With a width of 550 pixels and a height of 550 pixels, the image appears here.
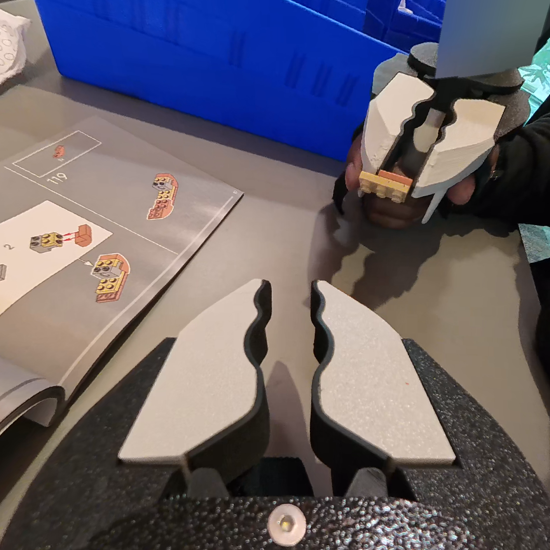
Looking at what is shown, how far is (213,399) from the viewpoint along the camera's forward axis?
0.236ft

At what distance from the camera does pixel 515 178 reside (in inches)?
12.43

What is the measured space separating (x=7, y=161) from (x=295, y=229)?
0.616 feet

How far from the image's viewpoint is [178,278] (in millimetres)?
195

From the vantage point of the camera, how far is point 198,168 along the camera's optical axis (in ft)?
0.867

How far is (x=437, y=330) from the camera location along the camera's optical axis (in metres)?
0.230

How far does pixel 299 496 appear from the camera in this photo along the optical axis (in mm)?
136

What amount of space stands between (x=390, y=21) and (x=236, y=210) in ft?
2.098

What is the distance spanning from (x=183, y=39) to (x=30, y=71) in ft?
0.409

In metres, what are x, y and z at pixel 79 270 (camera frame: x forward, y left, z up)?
(0.172, 0.102, 0.000)

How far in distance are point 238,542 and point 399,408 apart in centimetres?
4.4

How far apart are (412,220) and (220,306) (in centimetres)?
21.7

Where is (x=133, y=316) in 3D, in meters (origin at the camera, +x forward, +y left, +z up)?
(0.162, 0.072, -0.022)

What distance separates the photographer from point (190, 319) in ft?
0.590

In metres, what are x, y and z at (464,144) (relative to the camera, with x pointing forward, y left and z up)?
(0.160, -0.094, 0.064)

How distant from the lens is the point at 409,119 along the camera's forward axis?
0.173 m

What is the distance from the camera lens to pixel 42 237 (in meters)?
0.180
